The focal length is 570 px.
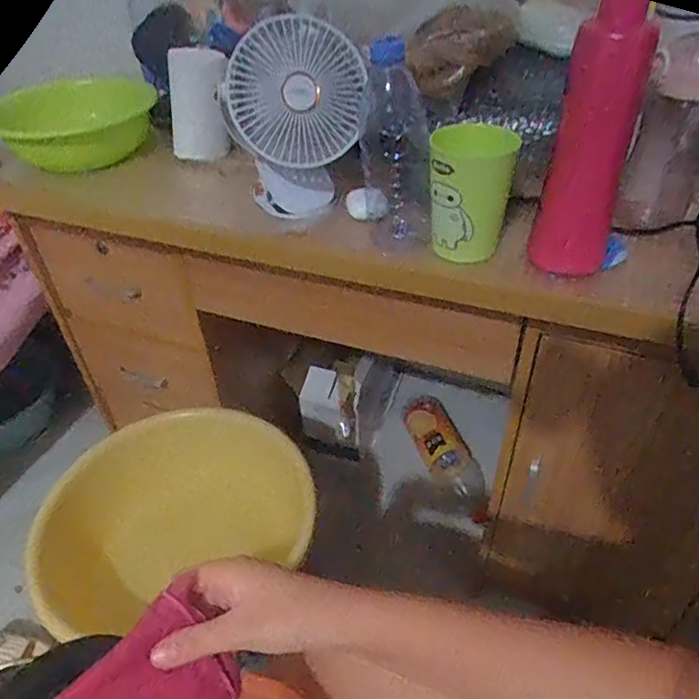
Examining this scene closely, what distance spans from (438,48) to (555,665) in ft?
1.88

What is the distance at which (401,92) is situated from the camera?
20.42 inches

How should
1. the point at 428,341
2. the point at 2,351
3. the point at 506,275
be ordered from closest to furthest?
the point at 506,275, the point at 428,341, the point at 2,351

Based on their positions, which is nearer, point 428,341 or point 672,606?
point 428,341

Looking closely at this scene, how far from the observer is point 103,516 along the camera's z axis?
88.1 centimetres

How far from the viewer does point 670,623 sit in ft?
3.06

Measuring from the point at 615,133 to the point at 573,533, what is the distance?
650mm

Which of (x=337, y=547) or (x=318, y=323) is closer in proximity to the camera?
(x=318, y=323)

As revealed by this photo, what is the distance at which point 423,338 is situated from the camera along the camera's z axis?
2.360 ft

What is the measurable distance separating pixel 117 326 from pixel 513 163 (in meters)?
0.72

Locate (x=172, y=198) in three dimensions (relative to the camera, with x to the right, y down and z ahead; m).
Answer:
(-0.240, -0.204, 0.780)

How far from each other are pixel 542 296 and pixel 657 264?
117 mm

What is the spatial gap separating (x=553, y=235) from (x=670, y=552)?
49.7 centimetres

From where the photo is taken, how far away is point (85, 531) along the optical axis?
871mm

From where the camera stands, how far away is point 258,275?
0.74 m

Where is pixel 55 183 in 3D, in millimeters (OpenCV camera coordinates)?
(-404, -228, 788)

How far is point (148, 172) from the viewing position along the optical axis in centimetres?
79.2

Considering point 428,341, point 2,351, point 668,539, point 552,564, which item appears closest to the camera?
point 428,341

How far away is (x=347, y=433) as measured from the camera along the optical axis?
1.21 m

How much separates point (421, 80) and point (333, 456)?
2.735 ft

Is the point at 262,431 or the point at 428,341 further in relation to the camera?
the point at 262,431

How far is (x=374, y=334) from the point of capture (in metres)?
0.74

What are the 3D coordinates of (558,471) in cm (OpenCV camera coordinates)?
(29.4, 17.2, 80.7)
